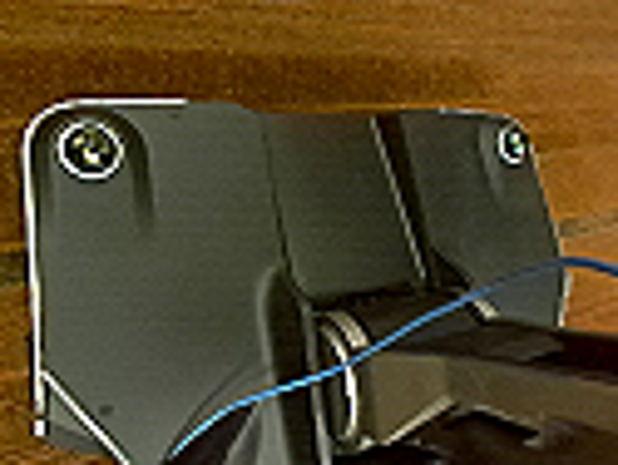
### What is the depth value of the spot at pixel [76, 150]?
About 41.7 centimeters.

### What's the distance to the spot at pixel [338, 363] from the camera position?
About 38.7 centimeters.

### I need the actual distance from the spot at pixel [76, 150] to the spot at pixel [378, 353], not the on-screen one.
About 32.2 centimeters.

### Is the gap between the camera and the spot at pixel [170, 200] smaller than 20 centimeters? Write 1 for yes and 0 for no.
0

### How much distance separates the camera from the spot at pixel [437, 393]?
About 31.2 centimeters.

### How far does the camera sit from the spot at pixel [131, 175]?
About 43.6 centimeters.

